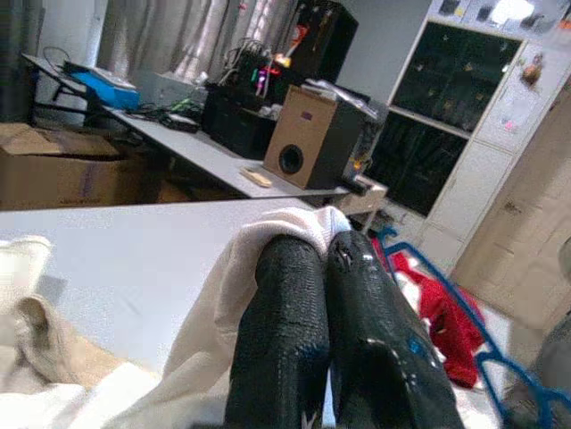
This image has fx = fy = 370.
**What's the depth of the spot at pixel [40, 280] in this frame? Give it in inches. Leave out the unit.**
16.6

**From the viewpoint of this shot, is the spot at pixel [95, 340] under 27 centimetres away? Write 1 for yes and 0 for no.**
0

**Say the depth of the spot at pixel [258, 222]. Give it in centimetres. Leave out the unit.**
9.0

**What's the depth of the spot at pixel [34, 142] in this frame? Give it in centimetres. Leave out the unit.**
115.3

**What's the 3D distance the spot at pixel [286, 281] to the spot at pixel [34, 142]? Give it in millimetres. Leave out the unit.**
1374

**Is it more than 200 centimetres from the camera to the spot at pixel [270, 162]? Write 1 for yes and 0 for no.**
0

